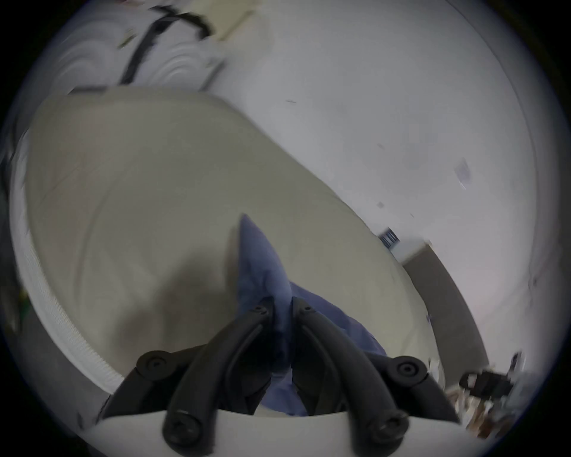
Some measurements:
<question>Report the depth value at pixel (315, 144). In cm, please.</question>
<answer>~102.8 centimetres</answer>
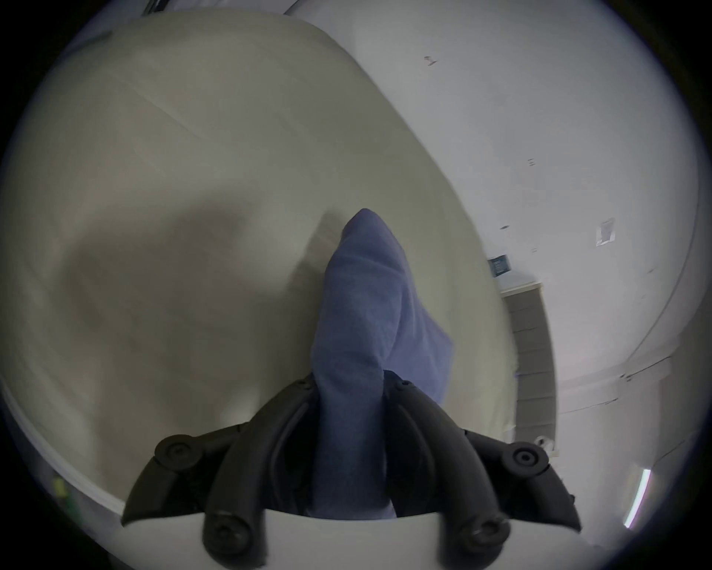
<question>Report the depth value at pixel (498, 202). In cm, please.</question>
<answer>~93.7 centimetres</answer>
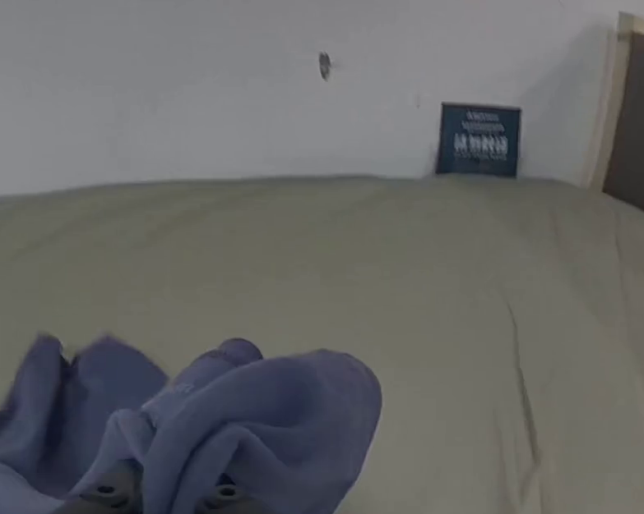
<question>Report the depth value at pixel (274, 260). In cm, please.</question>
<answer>~53.6 centimetres</answer>
